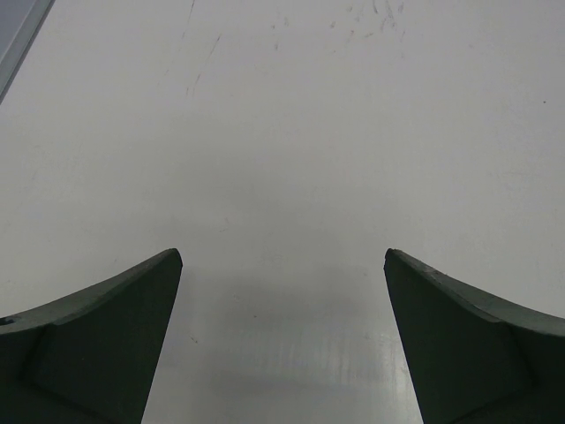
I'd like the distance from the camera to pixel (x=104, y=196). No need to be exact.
0.22m.

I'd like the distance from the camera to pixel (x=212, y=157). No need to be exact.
0.22m.

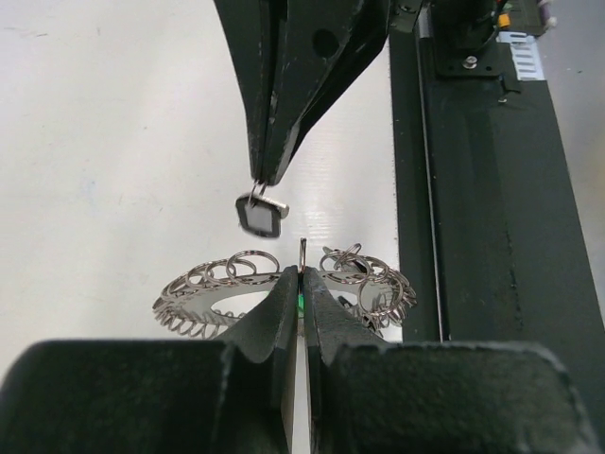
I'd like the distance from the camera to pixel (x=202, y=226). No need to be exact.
0.35m.

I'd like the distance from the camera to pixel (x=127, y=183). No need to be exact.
0.37m.

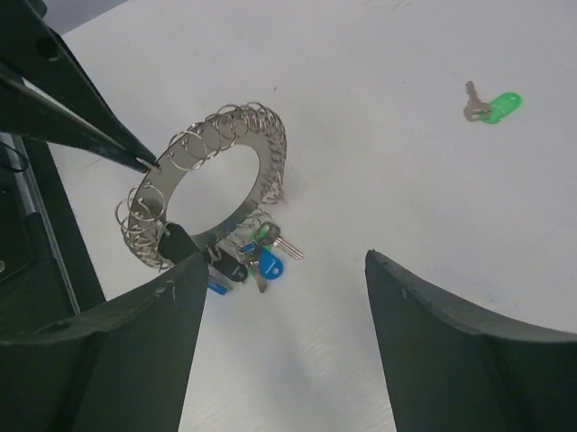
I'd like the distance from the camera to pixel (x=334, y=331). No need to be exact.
0.31m.

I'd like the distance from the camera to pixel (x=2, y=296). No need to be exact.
0.36m.

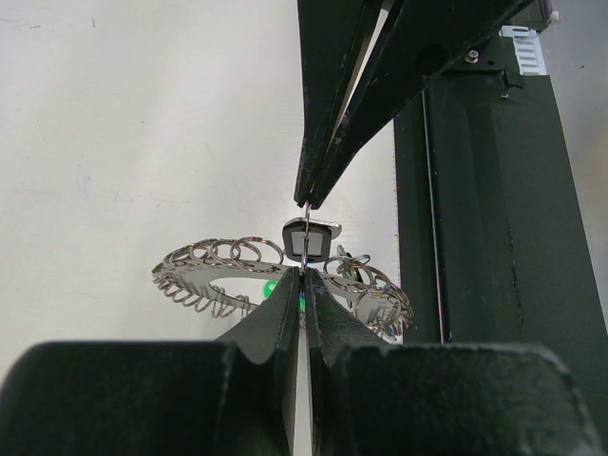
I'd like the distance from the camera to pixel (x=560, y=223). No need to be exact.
0.34m.

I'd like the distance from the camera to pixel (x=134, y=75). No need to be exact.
0.41m.

